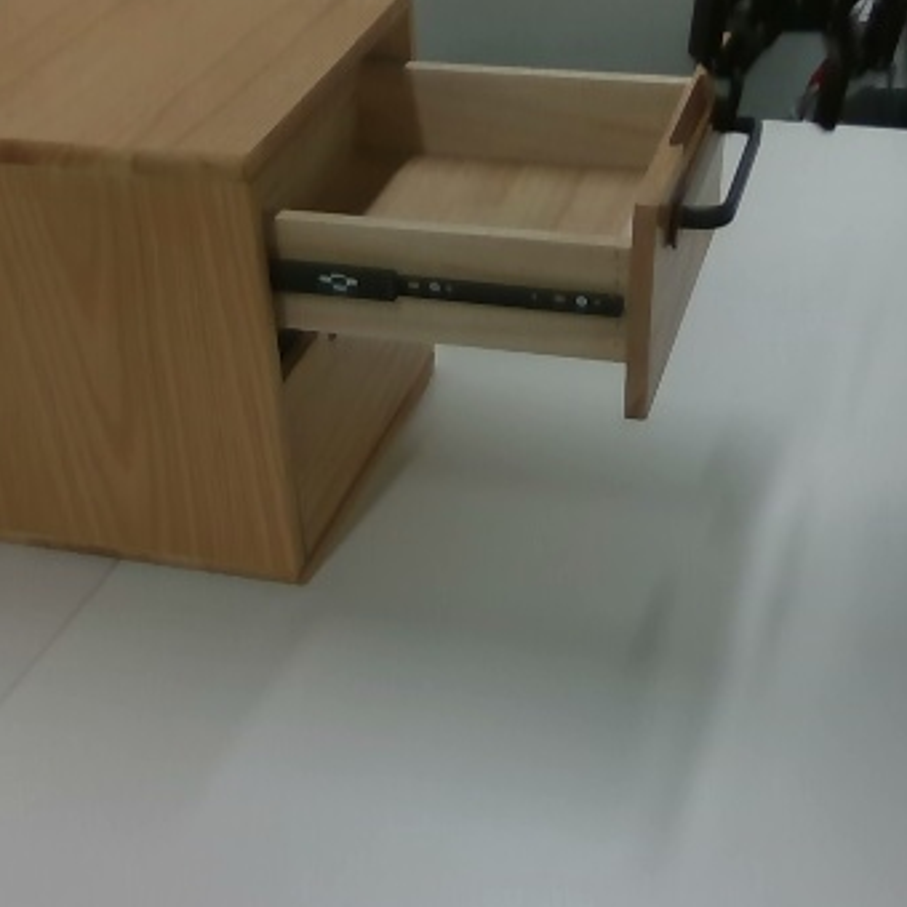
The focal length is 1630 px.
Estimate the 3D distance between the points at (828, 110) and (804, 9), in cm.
8.1
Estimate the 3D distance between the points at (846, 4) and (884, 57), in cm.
5.6
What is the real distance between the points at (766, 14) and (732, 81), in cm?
4.7
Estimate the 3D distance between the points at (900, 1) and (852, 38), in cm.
3.8
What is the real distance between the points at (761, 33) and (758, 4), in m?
0.02
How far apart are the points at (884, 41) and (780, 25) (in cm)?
8.1
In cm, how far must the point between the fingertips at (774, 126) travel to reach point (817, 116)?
3.4
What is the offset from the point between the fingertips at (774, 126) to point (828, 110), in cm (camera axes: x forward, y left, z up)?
-0.5, -3.5, 1.0
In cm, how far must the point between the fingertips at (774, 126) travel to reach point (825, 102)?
3.7
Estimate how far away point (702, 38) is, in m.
1.06
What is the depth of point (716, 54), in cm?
104.5
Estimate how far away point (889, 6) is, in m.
1.05
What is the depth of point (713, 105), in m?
1.08
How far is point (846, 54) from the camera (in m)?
1.07
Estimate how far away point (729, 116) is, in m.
1.08
